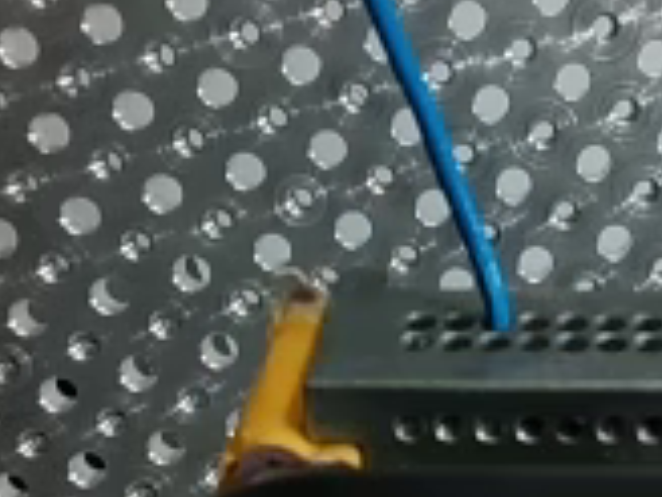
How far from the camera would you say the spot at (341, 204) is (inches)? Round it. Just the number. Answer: 12
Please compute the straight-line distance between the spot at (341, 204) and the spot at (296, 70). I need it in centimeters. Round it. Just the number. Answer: 3
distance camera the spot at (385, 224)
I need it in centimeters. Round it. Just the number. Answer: 29
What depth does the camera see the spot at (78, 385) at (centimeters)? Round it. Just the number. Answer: 31
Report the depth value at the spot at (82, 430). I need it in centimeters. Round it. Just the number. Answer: 31
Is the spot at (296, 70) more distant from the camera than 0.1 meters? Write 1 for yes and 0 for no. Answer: 1
